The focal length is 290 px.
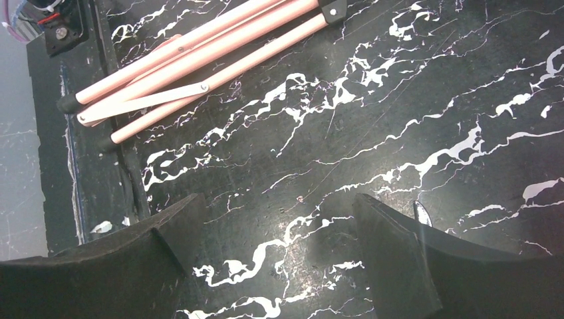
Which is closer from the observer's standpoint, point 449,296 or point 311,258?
point 449,296

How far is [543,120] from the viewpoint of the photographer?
0.229 metres

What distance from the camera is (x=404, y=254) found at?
90mm

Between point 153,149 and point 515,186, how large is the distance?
35.3cm

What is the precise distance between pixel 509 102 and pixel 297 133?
0.183m

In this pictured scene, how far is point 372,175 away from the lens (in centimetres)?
25.9

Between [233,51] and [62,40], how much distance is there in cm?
28.7

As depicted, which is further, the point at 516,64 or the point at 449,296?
the point at 516,64

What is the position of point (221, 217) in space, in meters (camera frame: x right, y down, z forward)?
(-0.061, 0.056, 0.292)

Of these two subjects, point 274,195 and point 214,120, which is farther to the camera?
point 214,120

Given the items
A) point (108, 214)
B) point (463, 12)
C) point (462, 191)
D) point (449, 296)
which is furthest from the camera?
point (108, 214)

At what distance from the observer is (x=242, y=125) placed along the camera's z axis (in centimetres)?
30.8

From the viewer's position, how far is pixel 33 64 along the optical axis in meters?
0.433

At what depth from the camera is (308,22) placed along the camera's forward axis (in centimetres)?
29.1

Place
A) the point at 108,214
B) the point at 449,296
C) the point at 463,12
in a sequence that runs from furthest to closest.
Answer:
the point at 108,214 → the point at 463,12 → the point at 449,296

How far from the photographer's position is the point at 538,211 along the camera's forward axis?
0.714ft

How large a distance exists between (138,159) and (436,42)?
34.1cm

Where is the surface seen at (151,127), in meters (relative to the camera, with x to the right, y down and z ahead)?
(-0.157, -0.041, 0.343)

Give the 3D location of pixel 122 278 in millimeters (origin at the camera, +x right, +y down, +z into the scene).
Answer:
(-46, 33, 81)

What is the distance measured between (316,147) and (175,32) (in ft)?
0.795

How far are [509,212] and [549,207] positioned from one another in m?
0.026

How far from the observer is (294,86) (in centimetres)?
30.0

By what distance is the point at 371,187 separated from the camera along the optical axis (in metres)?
0.257
